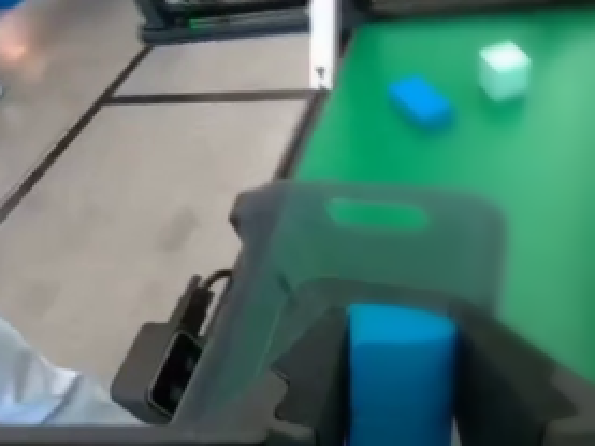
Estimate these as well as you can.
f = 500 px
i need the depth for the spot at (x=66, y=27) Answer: 3.1 m.
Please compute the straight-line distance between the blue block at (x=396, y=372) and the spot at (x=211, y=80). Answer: 2.3 m.
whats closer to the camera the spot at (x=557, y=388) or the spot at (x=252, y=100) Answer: The spot at (x=557, y=388).
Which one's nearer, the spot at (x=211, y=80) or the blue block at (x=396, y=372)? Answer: The blue block at (x=396, y=372).
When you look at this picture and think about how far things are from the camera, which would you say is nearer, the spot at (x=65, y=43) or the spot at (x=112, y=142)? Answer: The spot at (x=112, y=142).
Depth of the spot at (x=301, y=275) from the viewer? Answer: 0.3 m.
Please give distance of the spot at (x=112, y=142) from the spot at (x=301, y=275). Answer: 2.0 m.
